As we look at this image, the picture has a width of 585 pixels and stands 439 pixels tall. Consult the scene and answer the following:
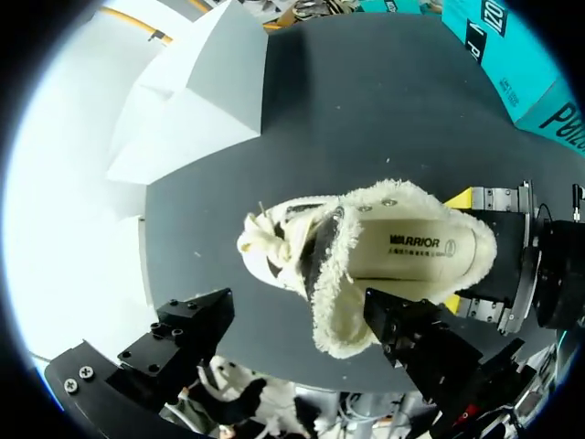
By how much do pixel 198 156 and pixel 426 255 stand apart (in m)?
0.363

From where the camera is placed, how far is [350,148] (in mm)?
209

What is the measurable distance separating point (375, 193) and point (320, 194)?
0.387 feet

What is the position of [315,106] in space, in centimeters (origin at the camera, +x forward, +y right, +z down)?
(22.5, 2.4, -16.0)

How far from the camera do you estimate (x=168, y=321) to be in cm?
6.2

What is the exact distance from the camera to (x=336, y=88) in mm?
214

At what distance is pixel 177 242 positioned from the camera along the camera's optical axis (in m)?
0.327

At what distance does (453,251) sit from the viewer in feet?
0.477

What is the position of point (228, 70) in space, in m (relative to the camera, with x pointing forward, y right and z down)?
(0.175, -0.089, -0.196)

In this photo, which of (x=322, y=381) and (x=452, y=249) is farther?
(x=322, y=381)

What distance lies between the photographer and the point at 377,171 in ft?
0.650

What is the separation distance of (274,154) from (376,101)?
154mm

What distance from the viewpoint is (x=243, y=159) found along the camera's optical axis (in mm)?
265

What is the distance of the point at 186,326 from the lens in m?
0.062

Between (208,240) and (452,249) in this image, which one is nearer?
(452,249)

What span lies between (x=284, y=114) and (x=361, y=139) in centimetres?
11.5

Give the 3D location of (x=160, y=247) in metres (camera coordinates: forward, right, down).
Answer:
(0.358, -0.315, 0.051)

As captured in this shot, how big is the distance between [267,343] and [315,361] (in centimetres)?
7.7

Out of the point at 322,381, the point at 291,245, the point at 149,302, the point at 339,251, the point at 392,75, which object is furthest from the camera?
the point at 149,302

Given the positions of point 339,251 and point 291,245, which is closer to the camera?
point 339,251

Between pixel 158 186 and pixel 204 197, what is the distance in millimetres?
193

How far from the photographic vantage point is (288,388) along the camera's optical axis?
3.384 feet

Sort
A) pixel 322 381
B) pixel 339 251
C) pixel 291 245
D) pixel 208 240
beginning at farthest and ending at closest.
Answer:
pixel 208 240 > pixel 322 381 > pixel 291 245 > pixel 339 251
